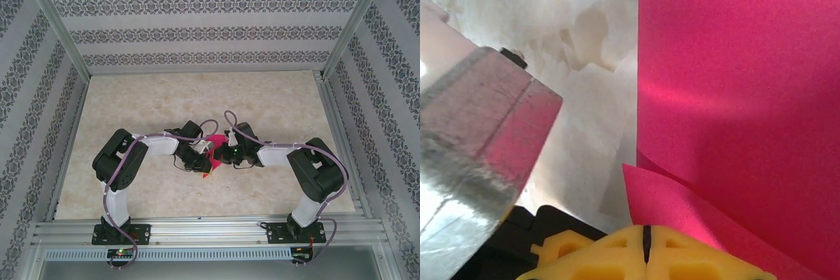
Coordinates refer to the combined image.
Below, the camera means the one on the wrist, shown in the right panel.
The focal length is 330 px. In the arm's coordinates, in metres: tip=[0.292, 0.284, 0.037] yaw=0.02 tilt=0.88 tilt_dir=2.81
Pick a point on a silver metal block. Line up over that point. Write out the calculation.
Silver metal block: pixel (460, 140)
Going straight down, the gripper lands at: (706, 214)
Gap right in the image ~ 0.003 m
Gap up in the image ~ 0.038 m
Image right, in the arm's axes = (cos(yaw), sin(yaw)) = (cos(0.02), sin(0.02)) = (1.000, 0.020)
Image up, in the arm's axes = (-sin(yaw), cos(yaw)) = (-0.020, 1.000)
Move = gap right * image right + gap up * image up = 0.003 * (1.000, 0.020) + 0.038 * (-0.020, 1.000) = (0.002, 0.038) m
New position = tip + move = (0.292, 0.284) + (0.002, 0.038) = (0.294, 0.322) m
Length of the move = sqrt(0.002**2 + 0.038**2) = 0.038 m
Lined up already (within 0.02 m)? 0.038 >= 0.02, so no
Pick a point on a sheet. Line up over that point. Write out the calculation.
Sheet: pixel (773, 64)
Going straight down, the gripper lands at: (706, 214)
Gap right in the image ~ 0.020 m
Gap up in the image ~ 0.050 m
Image right, in the arm's axes = (cos(yaw), sin(yaw)) = (cos(0.02), sin(0.02)) = (1.000, 0.020)
Image up, in the arm's axes = (-sin(yaw), cos(yaw)) = (-0.020, 1.000)
Move = gap right * image right + gap up * image up = 0.020 * (1.000, 0.020) + 0.050 * (-0.020, 1.000) = (0.019, 0.050) m
New position = tip + move = (0.292, 0.284) + (0.019, 0.050) = (0.311, 0.334) m
Length of the move = sqrt(0.019**2 + 0.050**2) = 0.053 m
Lined up already (within 0.02 m)? 0.053 >= 0.02, so no
